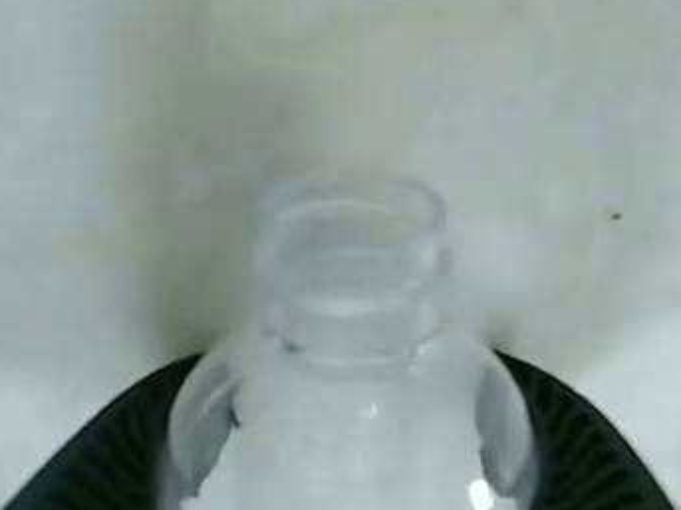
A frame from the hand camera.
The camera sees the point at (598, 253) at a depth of 0.13 metres.
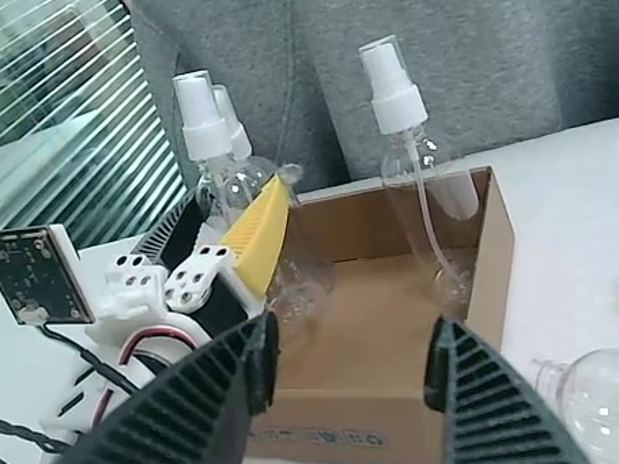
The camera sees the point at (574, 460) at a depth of 0.09 metres.
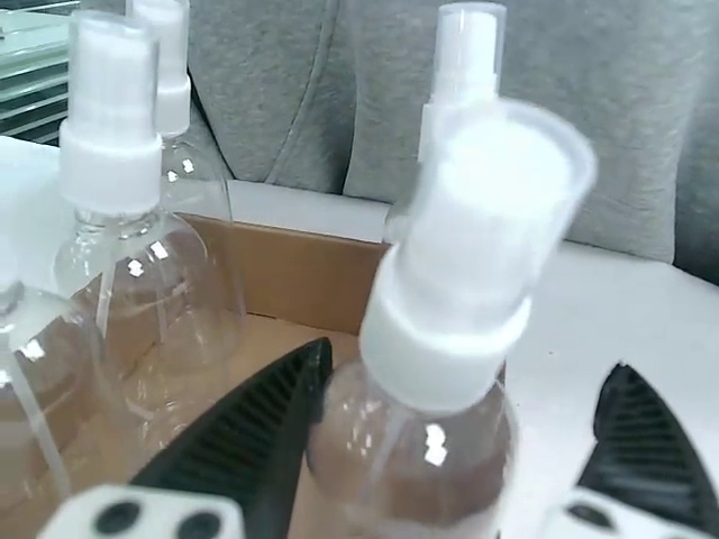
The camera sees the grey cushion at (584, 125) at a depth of 0.30 metres.
